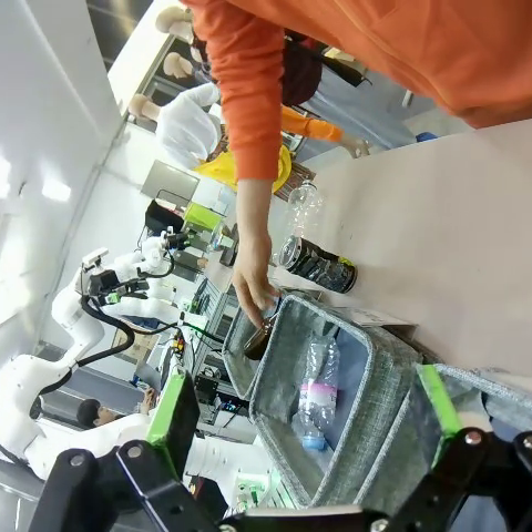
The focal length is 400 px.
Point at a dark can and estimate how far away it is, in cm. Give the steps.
Pixel: (303, 257)
Opposite edges: (311, 279), (325, 250)
Size in pixels = √((325 − 311)² + (279 − 250)²) = 32 px
Actual size ≈ 5.3 cm
Depth = focal length × actual size ÷ size in pixels = 400 × 5.3 ÷ 32 = 66.2 cm
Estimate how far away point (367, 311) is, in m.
0.570
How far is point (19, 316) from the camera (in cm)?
361.4
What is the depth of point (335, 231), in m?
0.847
